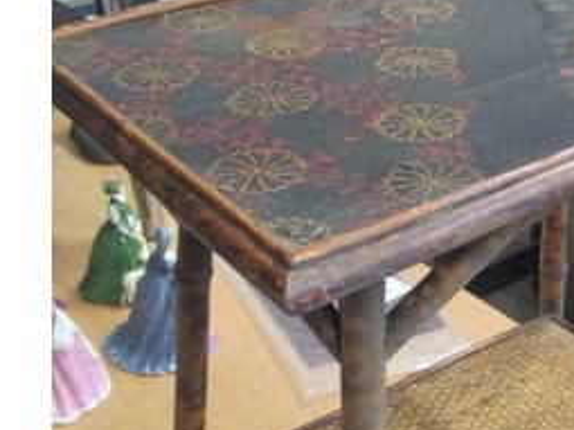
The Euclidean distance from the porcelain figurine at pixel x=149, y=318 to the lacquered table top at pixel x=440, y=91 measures 0.81m.
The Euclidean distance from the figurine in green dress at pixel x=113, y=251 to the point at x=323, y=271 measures 1.05m.
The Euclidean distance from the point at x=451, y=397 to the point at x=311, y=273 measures 0.58m.
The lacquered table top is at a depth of 1.23m.
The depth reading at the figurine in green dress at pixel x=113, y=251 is 2.04m.
